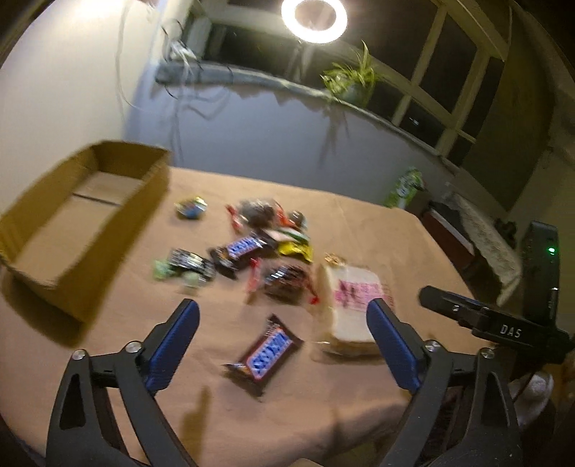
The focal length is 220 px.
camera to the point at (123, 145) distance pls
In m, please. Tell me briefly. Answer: Around 0.243 m.
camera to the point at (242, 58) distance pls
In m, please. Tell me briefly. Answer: Around 1.015 m.
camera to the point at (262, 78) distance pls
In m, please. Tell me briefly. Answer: Around 0.550 m.
